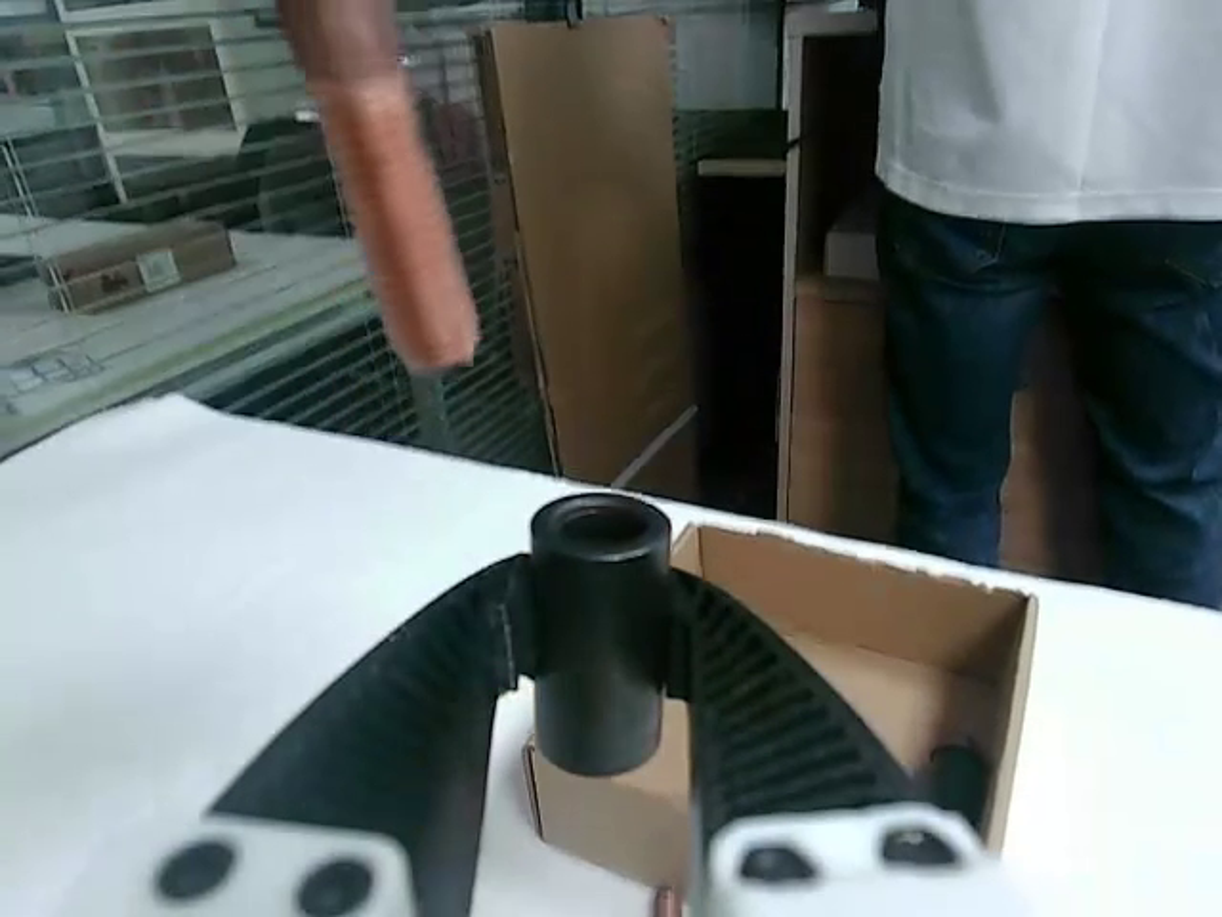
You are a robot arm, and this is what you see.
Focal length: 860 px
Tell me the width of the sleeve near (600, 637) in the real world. Around 2.0 cm
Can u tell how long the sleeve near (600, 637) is Around 4.6 cm
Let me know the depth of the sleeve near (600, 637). Around 12.7 cm
